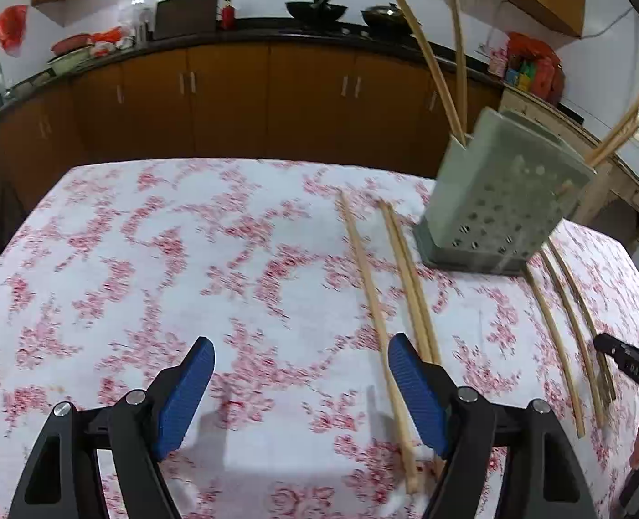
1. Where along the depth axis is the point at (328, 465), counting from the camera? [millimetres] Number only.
123
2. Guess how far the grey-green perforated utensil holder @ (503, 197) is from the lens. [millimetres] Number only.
178
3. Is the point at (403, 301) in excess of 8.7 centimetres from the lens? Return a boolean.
true
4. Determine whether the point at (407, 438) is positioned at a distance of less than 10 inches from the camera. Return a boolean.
true
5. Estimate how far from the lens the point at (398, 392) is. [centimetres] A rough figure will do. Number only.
16
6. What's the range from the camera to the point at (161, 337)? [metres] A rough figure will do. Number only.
0.16
